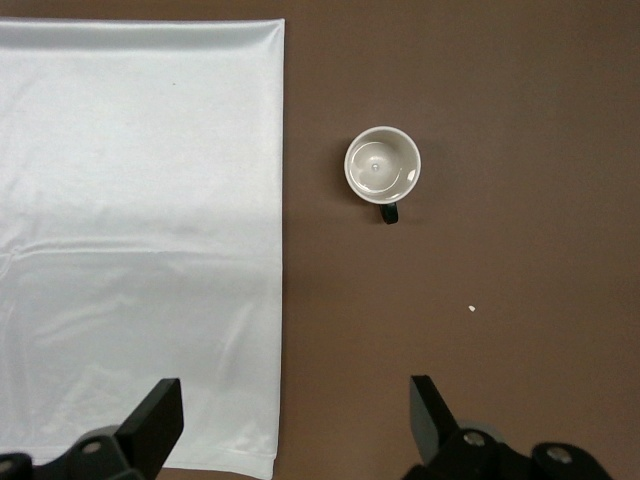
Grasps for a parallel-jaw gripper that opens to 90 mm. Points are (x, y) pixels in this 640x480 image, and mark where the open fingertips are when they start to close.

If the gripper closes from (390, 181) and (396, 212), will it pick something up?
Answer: Yes

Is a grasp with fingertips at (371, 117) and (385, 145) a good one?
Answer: Yes

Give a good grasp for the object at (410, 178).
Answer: [[393, 152], [430, 155]]

